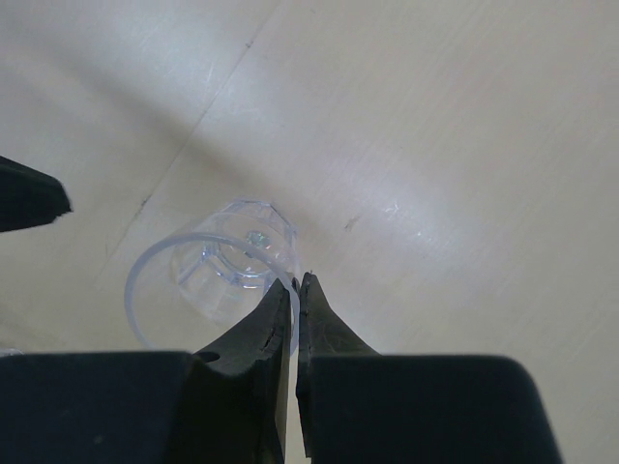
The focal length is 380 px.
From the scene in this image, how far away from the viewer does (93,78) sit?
0.902ft

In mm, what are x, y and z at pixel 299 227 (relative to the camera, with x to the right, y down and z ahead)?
(-9, -6, 300)

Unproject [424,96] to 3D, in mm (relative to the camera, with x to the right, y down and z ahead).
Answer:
(84, -103, 283)

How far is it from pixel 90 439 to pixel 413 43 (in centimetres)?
30.5

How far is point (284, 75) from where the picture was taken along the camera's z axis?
0.278 meters

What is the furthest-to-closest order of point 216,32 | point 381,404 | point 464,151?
point 464,151
point 216,32
point 381,404

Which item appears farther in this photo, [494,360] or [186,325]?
[186,325]

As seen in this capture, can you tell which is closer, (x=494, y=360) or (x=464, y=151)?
(x=494, y=360)

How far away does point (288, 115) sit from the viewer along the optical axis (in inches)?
11.15

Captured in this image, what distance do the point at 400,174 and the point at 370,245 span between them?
59 millimetres

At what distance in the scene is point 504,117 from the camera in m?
0.287

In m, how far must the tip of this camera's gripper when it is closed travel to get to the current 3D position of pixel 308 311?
0.047

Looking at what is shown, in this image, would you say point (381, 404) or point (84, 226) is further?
point (84, 226)

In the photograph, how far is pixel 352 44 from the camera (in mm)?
275

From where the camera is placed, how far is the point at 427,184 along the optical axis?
0.296 metres

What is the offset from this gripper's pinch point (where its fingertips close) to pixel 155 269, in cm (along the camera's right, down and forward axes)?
(-10.7, 0.6, 12.5)

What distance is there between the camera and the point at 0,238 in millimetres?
295

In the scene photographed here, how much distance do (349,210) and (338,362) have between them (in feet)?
0.878

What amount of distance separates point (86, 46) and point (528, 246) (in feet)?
1.209

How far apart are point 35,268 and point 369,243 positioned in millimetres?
267

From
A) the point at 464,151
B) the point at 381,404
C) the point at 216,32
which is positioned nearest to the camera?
the point at 381,404

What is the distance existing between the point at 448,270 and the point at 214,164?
203 mm

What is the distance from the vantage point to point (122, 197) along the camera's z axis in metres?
0.292

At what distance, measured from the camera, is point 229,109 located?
0.281m

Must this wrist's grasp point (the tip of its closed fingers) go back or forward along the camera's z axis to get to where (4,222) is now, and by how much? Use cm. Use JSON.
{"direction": "back", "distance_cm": 3.4}

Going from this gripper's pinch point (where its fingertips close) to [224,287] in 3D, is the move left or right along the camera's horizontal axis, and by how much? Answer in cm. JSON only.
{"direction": "left", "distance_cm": 6.0}

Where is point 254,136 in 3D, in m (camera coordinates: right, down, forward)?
(-0.042, -0.073, 0.286)
